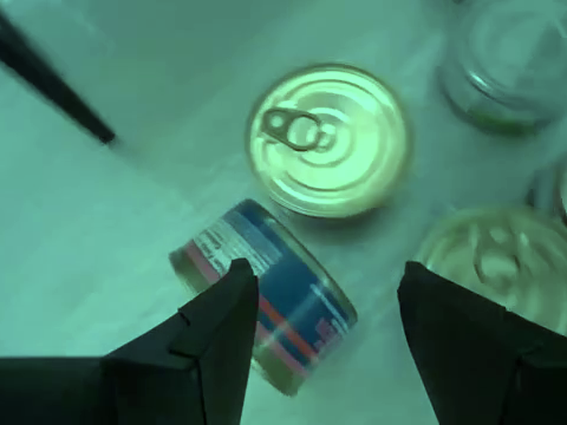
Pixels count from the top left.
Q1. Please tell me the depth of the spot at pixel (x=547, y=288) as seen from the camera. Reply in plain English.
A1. 174 mm from the camera.

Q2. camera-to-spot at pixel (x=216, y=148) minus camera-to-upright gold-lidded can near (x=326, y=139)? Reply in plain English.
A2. The spot at pixel (x=216, y=148) is 53 mm farther back.

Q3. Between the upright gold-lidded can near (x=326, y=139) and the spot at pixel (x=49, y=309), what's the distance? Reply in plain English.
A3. It's about 202 mm.

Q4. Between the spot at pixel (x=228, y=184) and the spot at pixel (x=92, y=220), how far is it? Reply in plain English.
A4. Roughly 93 mm in a straight line.

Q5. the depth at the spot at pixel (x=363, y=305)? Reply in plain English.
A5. Depth: 222 mm.

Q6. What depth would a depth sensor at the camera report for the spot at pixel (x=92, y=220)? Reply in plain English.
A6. Maybe 254 mm.

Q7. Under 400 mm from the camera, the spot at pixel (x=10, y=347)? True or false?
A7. true

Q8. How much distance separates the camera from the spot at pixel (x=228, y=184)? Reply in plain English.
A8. Around 250 mm.

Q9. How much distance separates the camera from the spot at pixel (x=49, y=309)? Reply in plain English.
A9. 243 mm.

